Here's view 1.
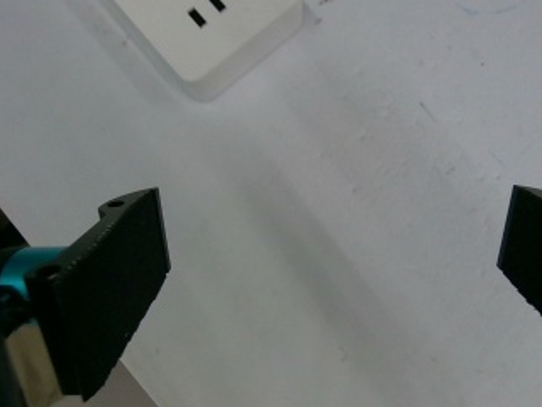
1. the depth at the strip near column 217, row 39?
20.2 cm
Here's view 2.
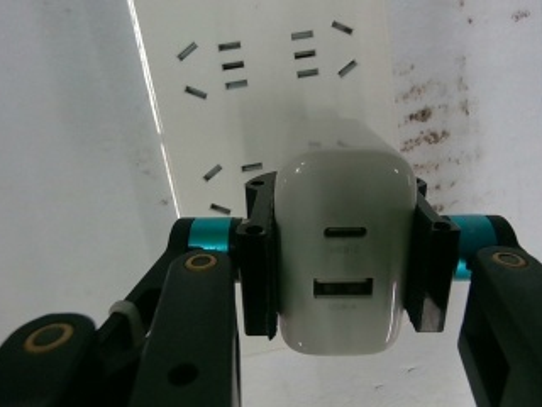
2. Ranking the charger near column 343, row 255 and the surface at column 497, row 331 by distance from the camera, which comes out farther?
the charger near column 343, row 255
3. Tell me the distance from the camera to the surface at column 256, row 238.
8.3 cm
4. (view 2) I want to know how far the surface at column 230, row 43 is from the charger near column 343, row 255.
8.2 cm
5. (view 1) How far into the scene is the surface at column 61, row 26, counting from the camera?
23.9 cm
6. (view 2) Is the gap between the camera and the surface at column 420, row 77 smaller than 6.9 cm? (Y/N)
N
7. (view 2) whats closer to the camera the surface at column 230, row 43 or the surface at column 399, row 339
the surface at column 230, row 43
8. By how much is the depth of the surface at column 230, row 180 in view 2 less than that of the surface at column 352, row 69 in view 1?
8.9 cm
